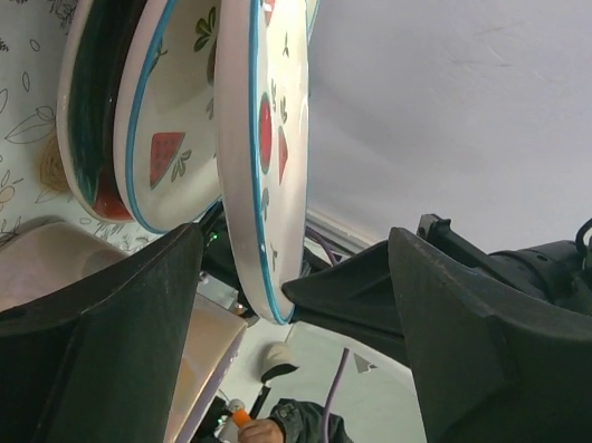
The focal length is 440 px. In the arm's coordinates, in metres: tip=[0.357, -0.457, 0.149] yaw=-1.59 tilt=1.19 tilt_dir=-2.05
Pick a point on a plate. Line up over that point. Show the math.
Plate: at (245, 86)
Where the gripper would land: (66, 128)
Error right in the picture ≈ 0.036 m
Error up in the picture ≈ 0.017 m
Picture right, in the arm's axes = (cos(yaw), sin(yaw)) = (cos(-1.59), sin(-1.59)) = (-0.019, -1.000)
Picture up, in the arm's axes = (-sin(yaw), cos(yaw)) = (1.000, -0.019)
Move = error right × picture right + error up × picture up = 0.036 × (-0.019, -1.000) + 0.017 × (1.000, -0.019) = (0.016, -0.036) m
Goal = tip + move = (0.357, -0.457) + (0.016, -0.036) = (0.373, -0.493) m
Distance to move = √(0.016² + (-0.036)²) = 0.039 m
Lined up to begin with (within 0.02 m)? 0.039 ≥ 0.02, so no
